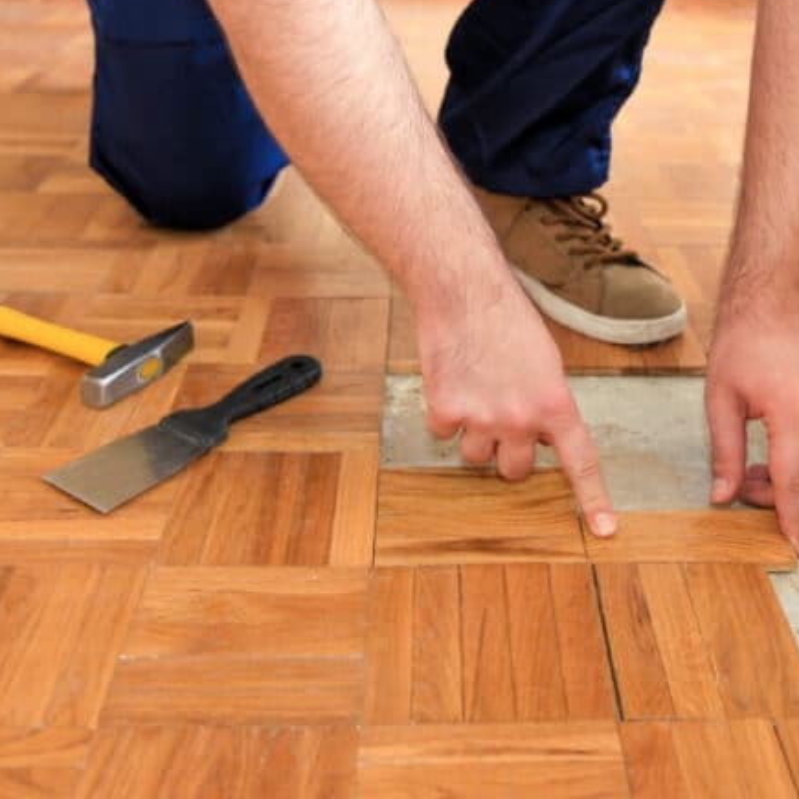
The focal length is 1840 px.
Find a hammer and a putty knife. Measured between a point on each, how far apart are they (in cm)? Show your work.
Hammer: pixel (28, 329), depth ≈ 139.0 cm
Putty knife: pixel (177, 439), depth ≈ 125.4 cm
Difference across the image ≈ 15.3 cm
Depth difference = 139.0 - 125.4 = 13.6 cm
Total distance = sqrt(difference across the image^2 + depth difference^2) = sqrt(15.3^2 + 13.6^2) = 20.5 cm
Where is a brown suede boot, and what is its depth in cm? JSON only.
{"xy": [583, 269], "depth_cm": 146.3}
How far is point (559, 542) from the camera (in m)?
1.181
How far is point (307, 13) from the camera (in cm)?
107.5
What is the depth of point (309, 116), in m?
1.089
